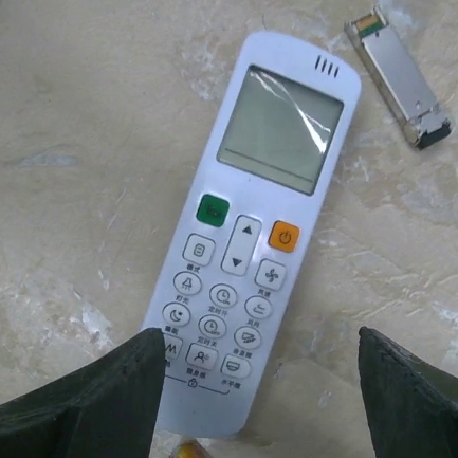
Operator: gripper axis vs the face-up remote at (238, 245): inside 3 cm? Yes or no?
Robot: Yes
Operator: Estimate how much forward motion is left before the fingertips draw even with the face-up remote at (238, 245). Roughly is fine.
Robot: Roughly 3 cm
